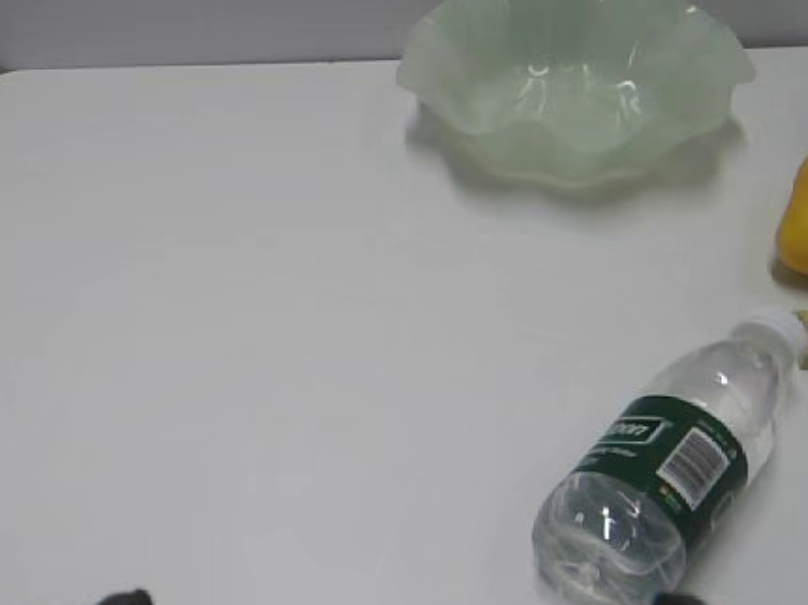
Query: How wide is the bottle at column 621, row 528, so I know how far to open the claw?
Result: About 5.6 centimetres
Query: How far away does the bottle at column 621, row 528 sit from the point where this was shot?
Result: About 34.9 centimetres
